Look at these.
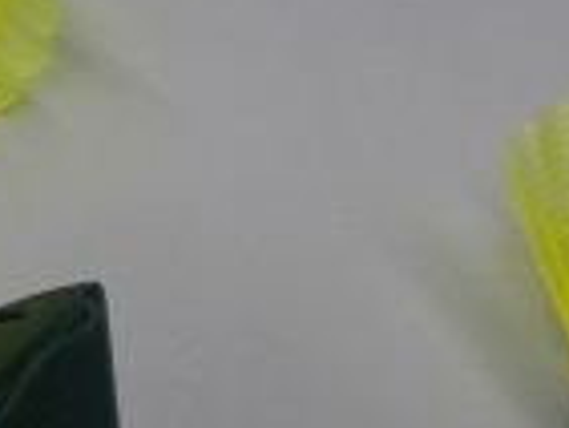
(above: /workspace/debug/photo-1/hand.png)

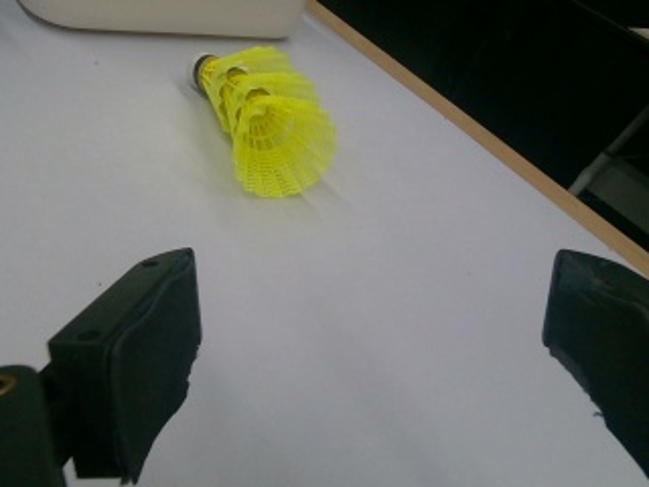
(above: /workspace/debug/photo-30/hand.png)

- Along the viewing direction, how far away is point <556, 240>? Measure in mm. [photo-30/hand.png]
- I'd estimate 358 mm.
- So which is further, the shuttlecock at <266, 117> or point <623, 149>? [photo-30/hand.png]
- The more distant is point <623, 149>.
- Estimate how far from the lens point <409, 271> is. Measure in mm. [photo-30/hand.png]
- The camera is 270 mm from point <409, 271>.
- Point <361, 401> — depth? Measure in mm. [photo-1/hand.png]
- About 184 mm.
